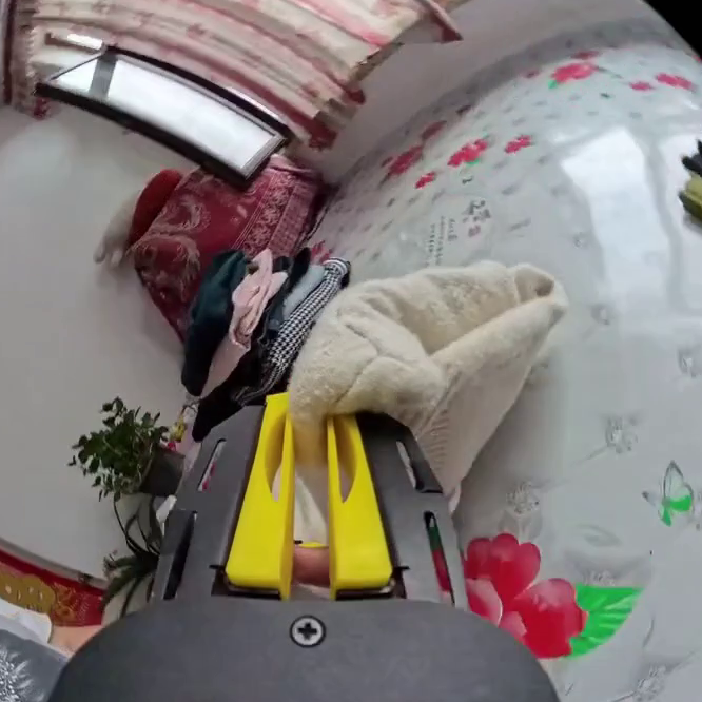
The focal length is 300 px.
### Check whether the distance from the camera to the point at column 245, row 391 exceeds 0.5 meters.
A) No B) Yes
B) Yes

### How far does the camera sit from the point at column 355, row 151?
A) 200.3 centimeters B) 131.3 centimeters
B) 131.3 centimeters

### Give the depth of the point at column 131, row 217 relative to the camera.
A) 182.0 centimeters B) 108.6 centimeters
B) 108.6 centimeters

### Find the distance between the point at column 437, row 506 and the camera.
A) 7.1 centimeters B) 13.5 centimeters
A) 7.1 centimeters

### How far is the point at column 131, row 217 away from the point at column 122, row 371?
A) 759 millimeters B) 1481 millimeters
A) 759 millimeters

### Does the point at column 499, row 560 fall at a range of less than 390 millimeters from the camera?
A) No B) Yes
B) Yes

